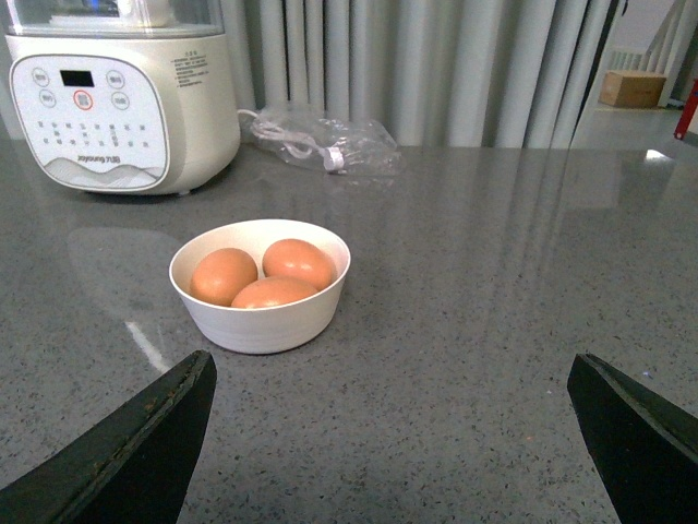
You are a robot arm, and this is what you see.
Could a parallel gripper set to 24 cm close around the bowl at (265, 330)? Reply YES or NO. YES.
